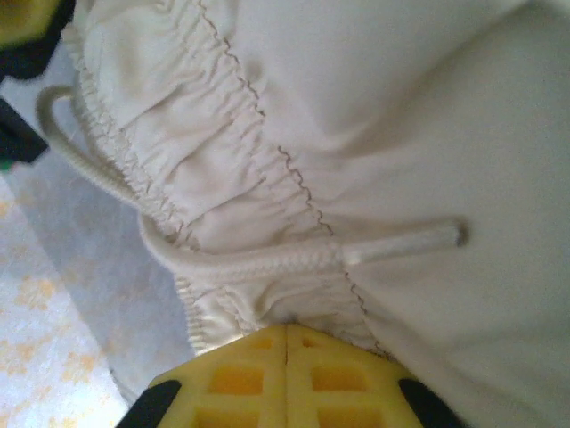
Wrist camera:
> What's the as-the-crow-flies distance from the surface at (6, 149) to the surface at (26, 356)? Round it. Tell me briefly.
The straight-line distance between the surface at (6, 149) and the surface at (26, 356) is 0.58 meters.
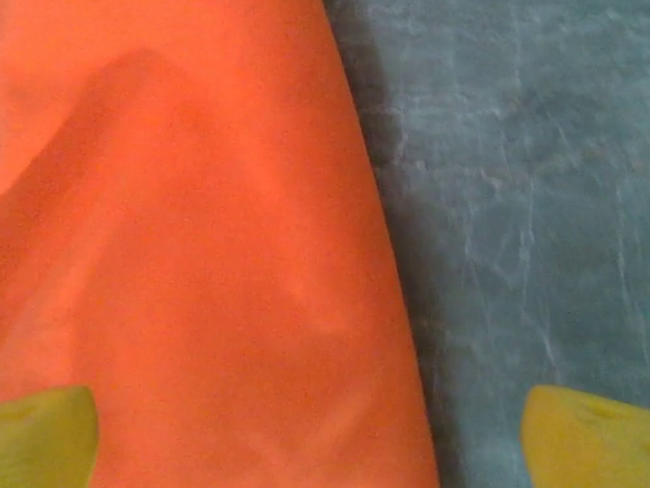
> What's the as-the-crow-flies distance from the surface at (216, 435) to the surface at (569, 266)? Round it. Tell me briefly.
The straight-line distance between the surface at (216, 435) and the surface at (569, 266) is 0.11 meters.
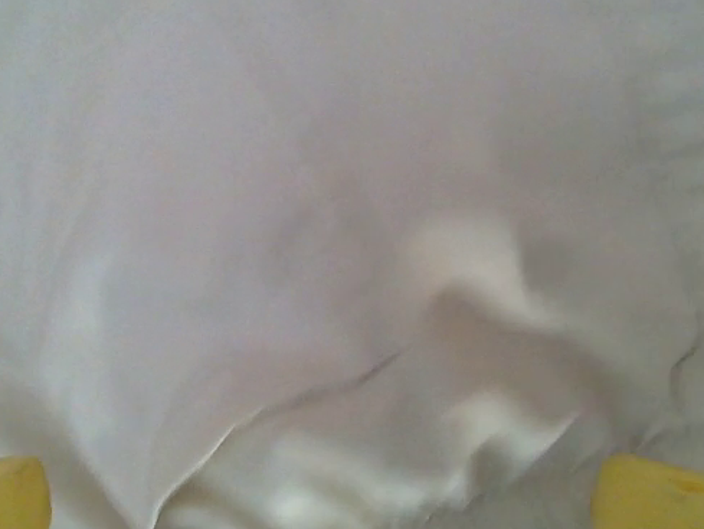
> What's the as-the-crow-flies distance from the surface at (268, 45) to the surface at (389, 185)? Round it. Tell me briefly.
The straight-line distance between the surface at (268, 45) and the surface at (389, 185) is 0.06 meters.
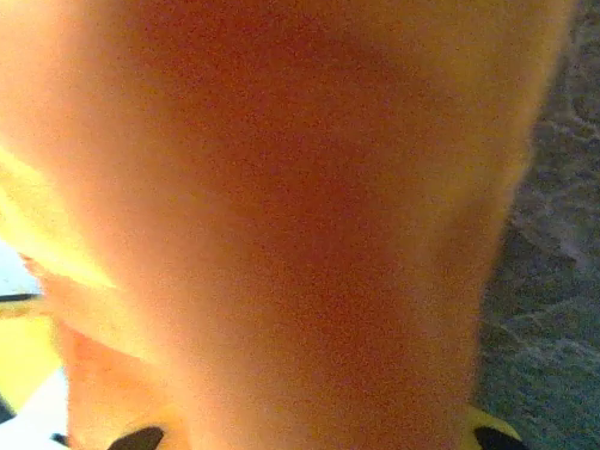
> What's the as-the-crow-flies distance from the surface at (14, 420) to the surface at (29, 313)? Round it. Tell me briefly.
The straight-line distance between the surface at (14, 420) and the surface at (29, 313) is 0.06 meters.
